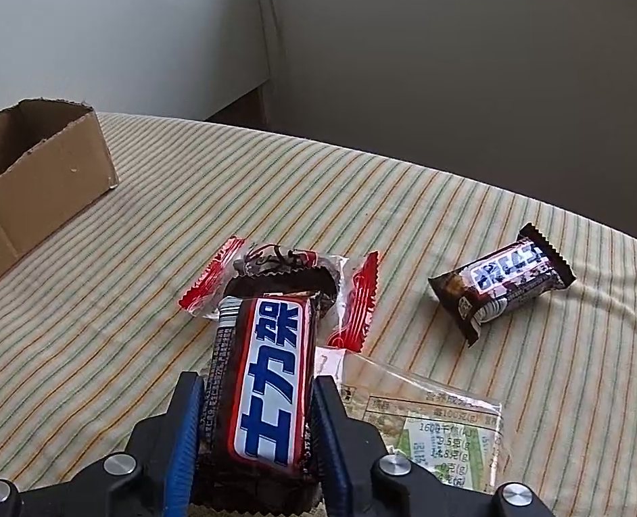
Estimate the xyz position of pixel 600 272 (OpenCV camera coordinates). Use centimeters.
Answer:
(17.0, 0.6, 20.8)

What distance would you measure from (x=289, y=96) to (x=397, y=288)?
676 mm

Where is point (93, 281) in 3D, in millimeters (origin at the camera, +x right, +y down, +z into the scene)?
(-128, 12, 214)

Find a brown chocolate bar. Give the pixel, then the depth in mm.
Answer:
(270, 388), 97 mm

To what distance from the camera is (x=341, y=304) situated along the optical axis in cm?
17.4

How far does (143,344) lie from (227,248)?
0.215ft

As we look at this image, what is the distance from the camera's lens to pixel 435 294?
202mm

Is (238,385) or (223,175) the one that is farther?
(223,175)

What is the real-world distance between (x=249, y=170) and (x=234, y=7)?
512 millimetres

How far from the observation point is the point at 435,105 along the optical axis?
25.42 inches

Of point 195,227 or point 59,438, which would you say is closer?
point 59,438

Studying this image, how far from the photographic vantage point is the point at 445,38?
22.12 inches

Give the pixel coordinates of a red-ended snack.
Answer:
(283, 273)

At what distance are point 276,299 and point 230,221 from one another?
140mm

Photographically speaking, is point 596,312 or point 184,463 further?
point 596,312

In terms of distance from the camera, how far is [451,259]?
0.219m

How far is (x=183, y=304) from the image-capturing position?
17.9cm

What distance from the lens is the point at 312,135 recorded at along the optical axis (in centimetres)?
82.3

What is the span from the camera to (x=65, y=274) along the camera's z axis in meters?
0.218
